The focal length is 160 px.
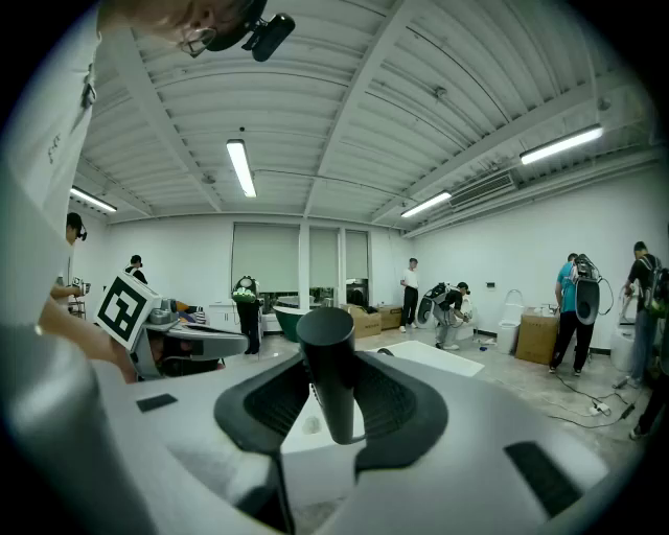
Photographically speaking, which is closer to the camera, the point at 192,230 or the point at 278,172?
the point at 278,172

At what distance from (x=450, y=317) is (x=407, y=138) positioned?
2.60 metres

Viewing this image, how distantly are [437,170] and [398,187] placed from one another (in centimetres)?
76.1

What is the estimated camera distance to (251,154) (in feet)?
5.30

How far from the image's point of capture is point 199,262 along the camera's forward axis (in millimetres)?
2658

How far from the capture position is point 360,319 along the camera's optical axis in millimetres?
3002

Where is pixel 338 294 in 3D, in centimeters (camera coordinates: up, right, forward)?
(-51.9, 6.0, 369.9)

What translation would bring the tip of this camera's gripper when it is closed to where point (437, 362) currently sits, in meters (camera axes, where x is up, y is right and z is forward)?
(-0.664, 0.818, 0.929)

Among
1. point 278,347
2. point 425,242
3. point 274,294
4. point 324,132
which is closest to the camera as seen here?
point 324,132

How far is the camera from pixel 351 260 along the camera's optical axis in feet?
12.73

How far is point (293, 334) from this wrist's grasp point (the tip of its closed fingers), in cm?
290.2

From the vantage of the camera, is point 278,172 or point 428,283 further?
point 428,283

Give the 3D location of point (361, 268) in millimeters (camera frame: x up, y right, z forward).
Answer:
(105, 648, 3976)

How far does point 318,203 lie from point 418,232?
2543 millimetres

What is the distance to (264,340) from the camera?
270.6cm

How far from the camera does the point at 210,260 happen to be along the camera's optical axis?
9.019ft

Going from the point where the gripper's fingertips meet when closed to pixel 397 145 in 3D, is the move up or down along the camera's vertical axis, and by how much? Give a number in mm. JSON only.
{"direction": "up", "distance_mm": 1620}

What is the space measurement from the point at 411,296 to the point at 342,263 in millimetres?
1761

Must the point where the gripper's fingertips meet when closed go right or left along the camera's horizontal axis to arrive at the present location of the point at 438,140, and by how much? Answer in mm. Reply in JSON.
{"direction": "right", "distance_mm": 1247}

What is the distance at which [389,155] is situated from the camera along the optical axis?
1.76m

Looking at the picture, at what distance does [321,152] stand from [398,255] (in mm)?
3267

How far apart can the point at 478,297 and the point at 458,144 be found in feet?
8.97

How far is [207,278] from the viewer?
2.71m

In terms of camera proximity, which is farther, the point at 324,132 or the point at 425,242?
the point at 425,242

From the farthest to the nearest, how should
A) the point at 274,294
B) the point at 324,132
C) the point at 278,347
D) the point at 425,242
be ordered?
the point at 425,242, the point at 274,294, the point at 278,347, the point at 324,132

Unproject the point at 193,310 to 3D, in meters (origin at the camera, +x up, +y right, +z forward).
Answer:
(-0.743, -2.720, 2.397)

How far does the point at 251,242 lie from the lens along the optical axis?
3105 mm
